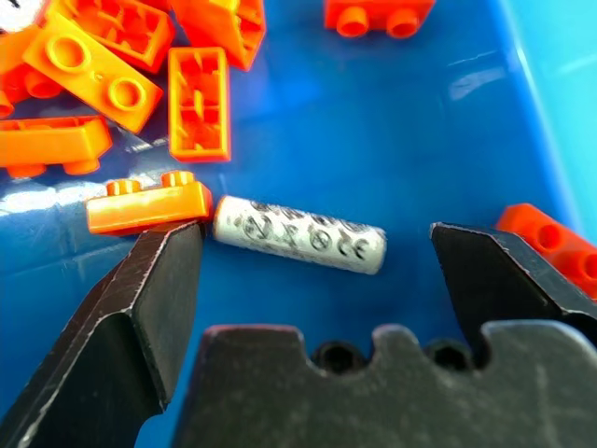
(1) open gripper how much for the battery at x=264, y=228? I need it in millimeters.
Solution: 13mm.
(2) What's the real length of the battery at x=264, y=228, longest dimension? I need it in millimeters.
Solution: 48mm.
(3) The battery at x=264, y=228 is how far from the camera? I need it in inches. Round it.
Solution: 4in.
